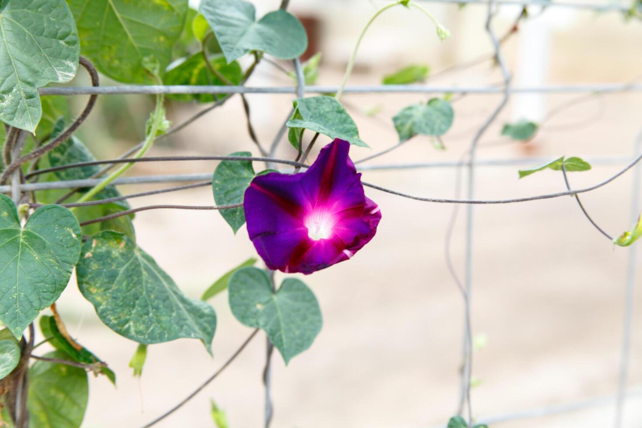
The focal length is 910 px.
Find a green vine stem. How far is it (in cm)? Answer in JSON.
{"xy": [146, 145], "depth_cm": 48.9}
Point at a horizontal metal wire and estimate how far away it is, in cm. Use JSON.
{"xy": [202, 178], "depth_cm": 53.4}
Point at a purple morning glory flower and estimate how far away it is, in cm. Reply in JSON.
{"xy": [311, 214], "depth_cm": 44.1}
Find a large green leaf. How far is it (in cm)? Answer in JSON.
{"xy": [139, 293], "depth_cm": 46.6}
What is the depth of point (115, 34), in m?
0.517
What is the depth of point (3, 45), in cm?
42.3
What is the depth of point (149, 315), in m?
0.463
